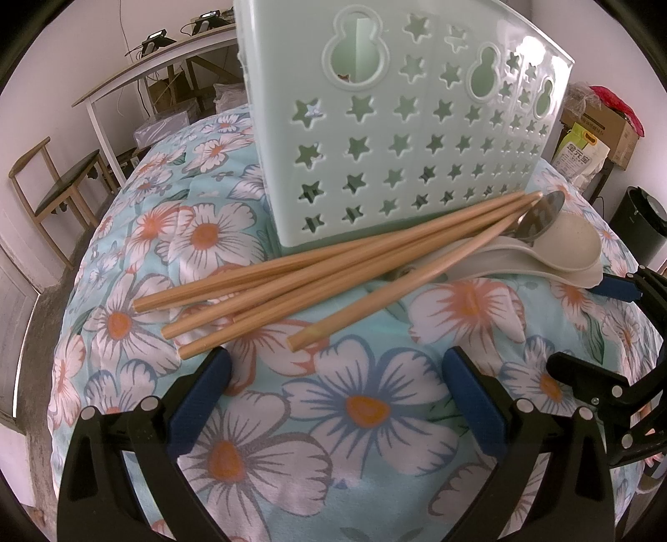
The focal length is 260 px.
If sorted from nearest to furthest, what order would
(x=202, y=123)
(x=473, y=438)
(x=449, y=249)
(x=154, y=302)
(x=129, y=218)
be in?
(x=473, y=438) < (x=154, y=302) < (x=449, y=249) < (x=129, y=218) < (x=202, y=123)

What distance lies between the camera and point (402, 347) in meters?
0.107

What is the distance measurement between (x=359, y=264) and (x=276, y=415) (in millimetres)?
76

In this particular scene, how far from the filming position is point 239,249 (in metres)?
0.136

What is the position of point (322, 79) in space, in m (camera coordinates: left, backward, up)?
(0.004, -0.062, 0.063)

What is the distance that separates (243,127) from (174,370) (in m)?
0.269

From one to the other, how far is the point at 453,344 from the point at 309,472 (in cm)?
8.1

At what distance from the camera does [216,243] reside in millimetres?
136

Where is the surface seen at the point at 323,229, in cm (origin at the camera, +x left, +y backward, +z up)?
(0.5, -11.9, 2.4)

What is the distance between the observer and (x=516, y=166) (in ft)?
0.415

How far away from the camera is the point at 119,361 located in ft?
0.316

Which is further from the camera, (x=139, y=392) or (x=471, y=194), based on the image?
(x=471, y=194)

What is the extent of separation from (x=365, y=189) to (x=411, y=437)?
0.106 metres

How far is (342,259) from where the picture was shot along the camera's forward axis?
0.119 metres

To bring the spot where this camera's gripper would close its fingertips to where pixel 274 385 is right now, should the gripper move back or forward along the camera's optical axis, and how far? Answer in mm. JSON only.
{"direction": "back", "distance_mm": 33}

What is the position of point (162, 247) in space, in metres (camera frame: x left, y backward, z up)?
(0.107, -0.134, 0.021)

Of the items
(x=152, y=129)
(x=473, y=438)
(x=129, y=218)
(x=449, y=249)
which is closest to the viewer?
(x=473, y=438)

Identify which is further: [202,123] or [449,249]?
[202,123]

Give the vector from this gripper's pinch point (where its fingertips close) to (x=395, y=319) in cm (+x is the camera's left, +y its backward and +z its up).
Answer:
(-2.8, 1.8, 1.8)

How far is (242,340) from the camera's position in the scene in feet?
0.361

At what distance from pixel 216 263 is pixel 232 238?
0.020 metres

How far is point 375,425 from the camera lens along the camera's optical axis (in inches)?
3.42

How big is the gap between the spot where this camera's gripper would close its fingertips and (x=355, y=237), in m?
0.058

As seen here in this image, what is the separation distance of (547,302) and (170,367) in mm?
208

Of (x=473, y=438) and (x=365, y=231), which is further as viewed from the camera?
(x=365, y=231)

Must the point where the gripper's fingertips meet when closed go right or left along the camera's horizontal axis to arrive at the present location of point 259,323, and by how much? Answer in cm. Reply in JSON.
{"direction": "left", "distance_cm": 3.2}

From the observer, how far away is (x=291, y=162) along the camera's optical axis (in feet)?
0.280
